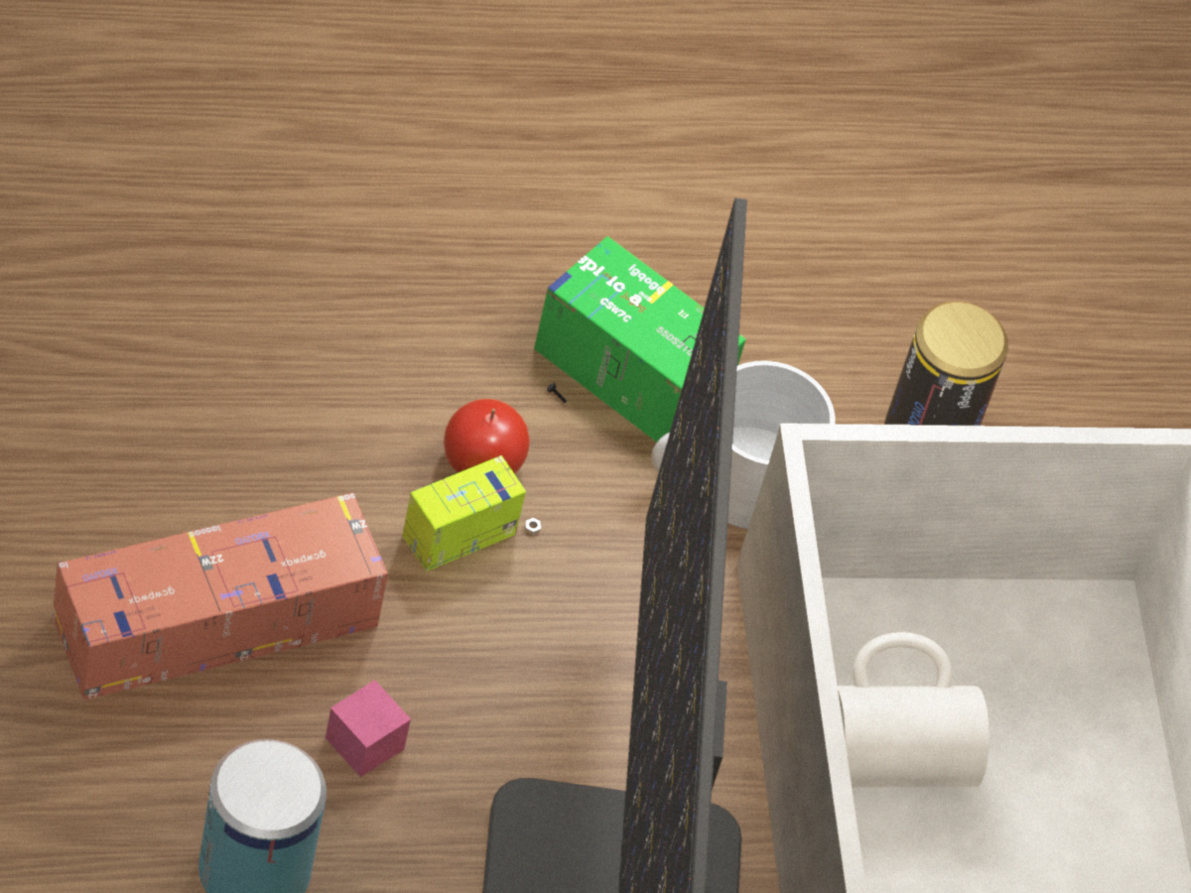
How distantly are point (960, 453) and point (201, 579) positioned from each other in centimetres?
51.9

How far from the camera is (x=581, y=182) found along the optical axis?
3.272 metres

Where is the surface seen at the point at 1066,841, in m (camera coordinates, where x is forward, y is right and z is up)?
(2.993, 0.321, -0.269)

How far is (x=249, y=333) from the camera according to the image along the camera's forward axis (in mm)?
3144

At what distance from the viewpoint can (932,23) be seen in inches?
134.58

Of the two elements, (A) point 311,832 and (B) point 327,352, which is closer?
(A) point 311,832

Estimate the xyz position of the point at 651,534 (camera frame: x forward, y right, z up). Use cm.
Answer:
(294.1, 3.8, -5.9)

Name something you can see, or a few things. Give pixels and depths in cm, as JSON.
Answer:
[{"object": "can", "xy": [262, 820], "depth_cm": 278.5}]

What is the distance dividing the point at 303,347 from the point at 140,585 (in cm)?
28.9

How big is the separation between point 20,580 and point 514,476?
0.346 meters

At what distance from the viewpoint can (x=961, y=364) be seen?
3.068 meters

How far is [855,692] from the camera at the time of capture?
2961mm

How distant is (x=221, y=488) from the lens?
3063mm

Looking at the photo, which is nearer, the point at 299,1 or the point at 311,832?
the point at 311,832

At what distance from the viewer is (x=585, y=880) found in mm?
2910

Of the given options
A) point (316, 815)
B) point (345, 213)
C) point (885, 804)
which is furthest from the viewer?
point (345, 213)

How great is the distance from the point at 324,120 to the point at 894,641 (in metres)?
0.627

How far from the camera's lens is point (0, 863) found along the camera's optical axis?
2.864 m
